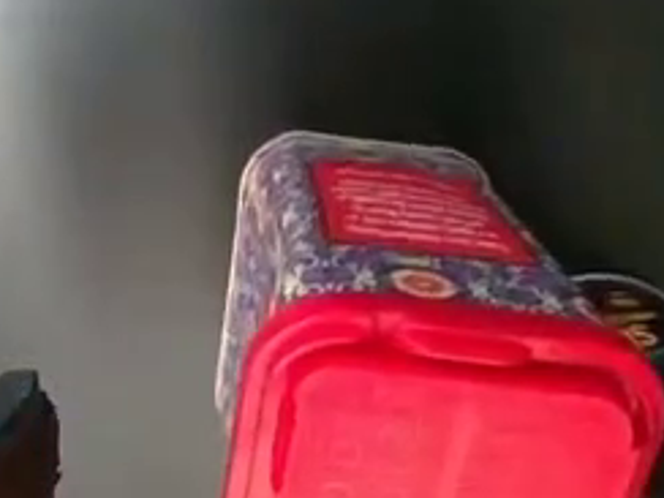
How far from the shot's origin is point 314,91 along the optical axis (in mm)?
166

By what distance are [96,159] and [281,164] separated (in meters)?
0.040

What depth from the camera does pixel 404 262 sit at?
10.8 centimetres

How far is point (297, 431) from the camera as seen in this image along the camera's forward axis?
92 mm

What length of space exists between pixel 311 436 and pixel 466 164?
0.089m

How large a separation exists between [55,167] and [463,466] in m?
0.104

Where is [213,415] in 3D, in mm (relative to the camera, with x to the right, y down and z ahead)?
(-26, 37, 192)

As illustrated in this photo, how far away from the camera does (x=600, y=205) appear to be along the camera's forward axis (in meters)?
0.183

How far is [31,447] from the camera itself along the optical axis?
0.297 feet

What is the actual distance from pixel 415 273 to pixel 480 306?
0.010 meters

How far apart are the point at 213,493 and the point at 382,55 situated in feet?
0.346

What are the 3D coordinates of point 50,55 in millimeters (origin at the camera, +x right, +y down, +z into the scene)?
(-51, -35, 157)

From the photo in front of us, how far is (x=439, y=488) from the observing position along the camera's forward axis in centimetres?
9.6

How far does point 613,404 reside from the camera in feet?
0.313

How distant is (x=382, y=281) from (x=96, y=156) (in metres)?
0.085

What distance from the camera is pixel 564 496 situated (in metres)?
0.098

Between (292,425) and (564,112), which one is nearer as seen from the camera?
(292,425)

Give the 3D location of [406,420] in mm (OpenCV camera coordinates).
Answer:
(8, 18, 93)

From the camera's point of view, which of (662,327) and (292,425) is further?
(662,327)

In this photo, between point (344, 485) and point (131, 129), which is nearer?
point (344, 485)

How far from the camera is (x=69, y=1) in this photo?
15.4cm
